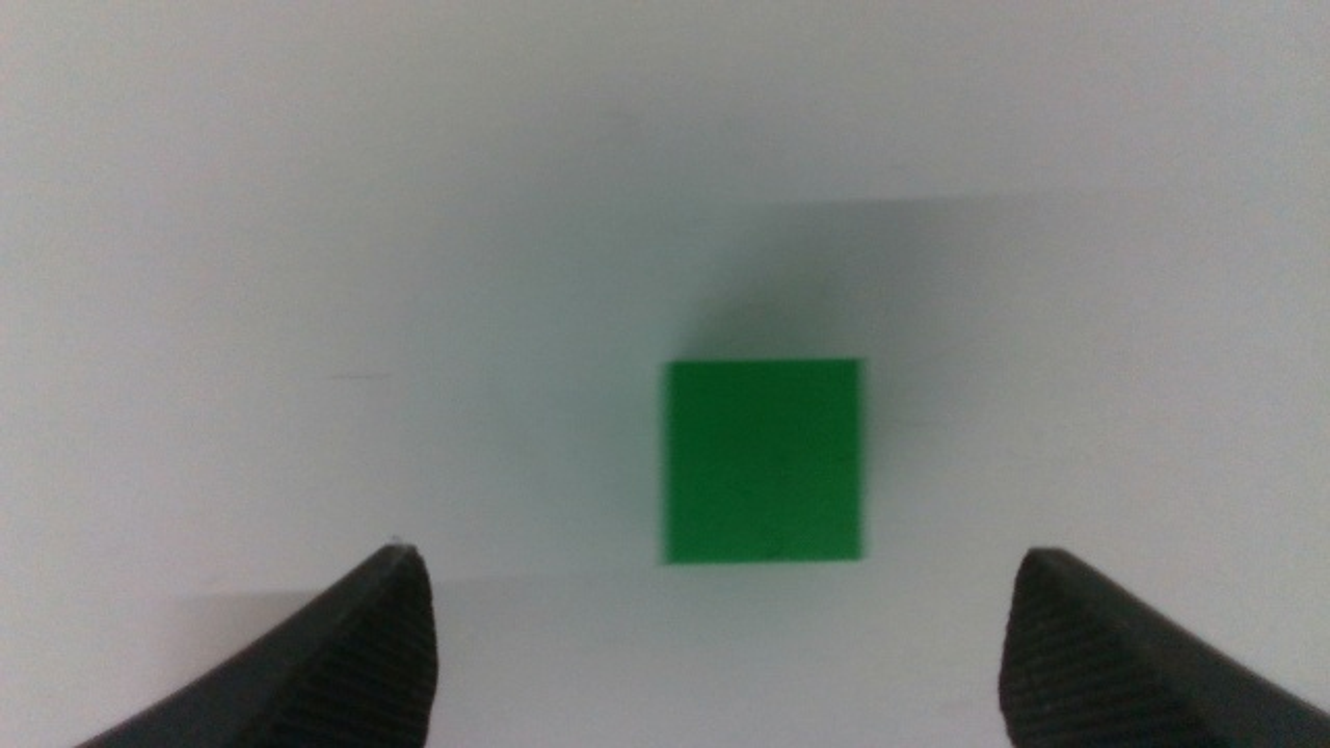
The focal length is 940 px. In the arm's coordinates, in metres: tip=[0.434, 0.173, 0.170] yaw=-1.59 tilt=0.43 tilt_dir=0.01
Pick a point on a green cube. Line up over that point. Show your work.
Green cube: pixel (763, 449)
Spot straight below the gripper: (698, 534)
Gap right in the picture ≈ 0.017 m
Gap up in the picture ≈ 0.021 m
Picture right, in the arm's axes = (cos(yaw), sin(yaw)) = (cos(-1.59), sin(-1.59)) = (-0.019, -1.000)
Picture up, in the arm's axes = (-sin(yaw), cos(yaw)) = (1.000, -0.019)
Move = gap right · picture right + gap up · picture up = 0.017 · (-0.019, -1.000) + 0.021 · (1.000, -0.019) = (0.021, -0.017) m
Goal = tip + move = (0.434, 0.173) + (0.021, -0.017) = (0.455, 0.156) m
Length of the move = √(0.021² + (-0.017)²) = 0.027 m
Lined up before the move (within 0.02 m)? 0.027 ≥ 0.02, so no
